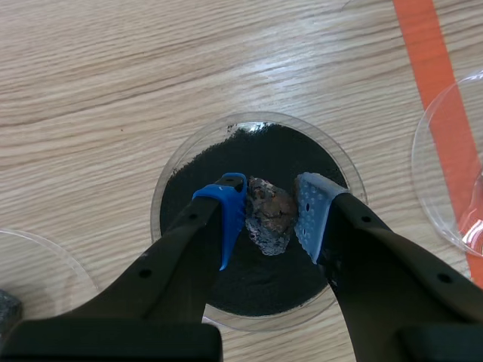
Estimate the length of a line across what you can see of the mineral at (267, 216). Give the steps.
Physical span ≈ 2.3 cm
Edge pixels: (246, 214), (295, 219)
Span in pixels = √((295 - 246)² + (219 - 214)²) = 49 px
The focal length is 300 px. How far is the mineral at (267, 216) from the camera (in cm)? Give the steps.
Depth = focal length × physical span / span in pixels = 300 × 2.3 / 49 = 14.1 cm
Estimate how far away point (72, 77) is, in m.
0.132
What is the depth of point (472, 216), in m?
0.143
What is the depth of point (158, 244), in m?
0.088
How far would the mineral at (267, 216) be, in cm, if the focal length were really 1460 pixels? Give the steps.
Depth = focal length × physical span / span in pixels = 1460 × 2.3 / 49 = 68.5 cm
